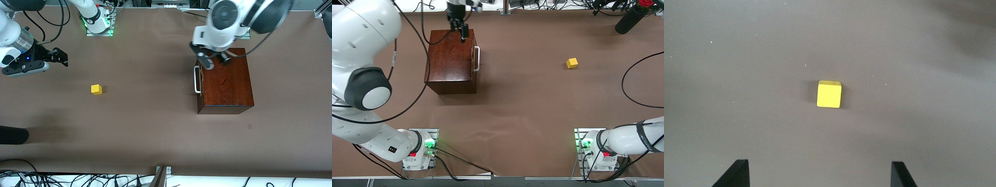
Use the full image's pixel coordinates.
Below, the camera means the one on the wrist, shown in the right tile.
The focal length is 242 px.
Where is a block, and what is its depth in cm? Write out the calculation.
Position in the image: (828, 94)
Edges: (816, 93), (841, 94)
Size in pixels = sqrt((841 - 816)^2 + (94 - 93)^2) = 25 px
Physical size: about 5.4 cm
Depth = focal length * physical size / size in pixels = 242 * 5.4 / 25 = 52.3 cm
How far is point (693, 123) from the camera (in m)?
0.587
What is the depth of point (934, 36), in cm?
55.1
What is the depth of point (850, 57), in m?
0.559
